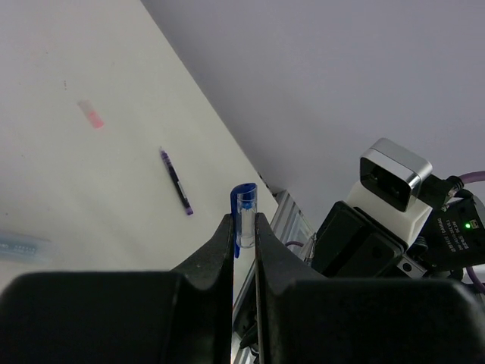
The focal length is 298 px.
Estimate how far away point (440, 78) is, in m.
0.550
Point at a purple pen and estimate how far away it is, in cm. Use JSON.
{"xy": [176, 182], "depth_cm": 49.1}
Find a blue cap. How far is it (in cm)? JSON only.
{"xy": [244, 216], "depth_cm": 14.0}
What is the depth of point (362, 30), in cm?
55.4
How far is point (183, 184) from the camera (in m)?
0.510
